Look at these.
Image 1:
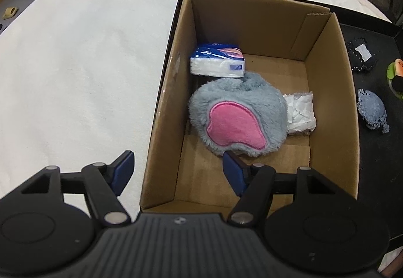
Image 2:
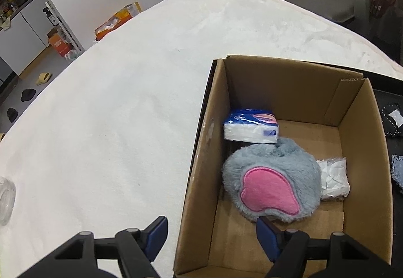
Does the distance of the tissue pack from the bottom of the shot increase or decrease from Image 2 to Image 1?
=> Increase
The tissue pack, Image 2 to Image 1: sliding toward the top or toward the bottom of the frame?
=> Toward the top
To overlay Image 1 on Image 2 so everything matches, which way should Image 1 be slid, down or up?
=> Down
